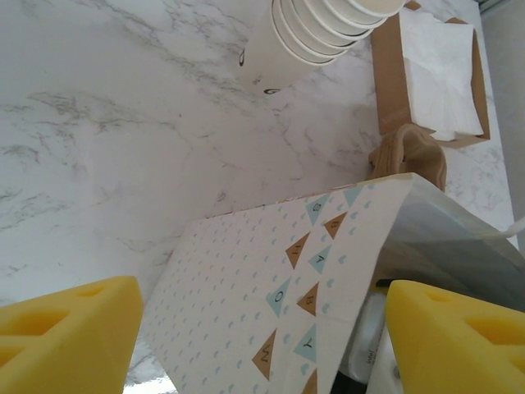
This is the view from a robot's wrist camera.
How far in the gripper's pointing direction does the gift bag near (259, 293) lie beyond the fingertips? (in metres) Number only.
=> 0.044
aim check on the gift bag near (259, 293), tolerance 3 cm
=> No
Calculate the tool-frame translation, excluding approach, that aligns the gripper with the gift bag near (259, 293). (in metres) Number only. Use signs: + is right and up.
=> -0.003, -0.045
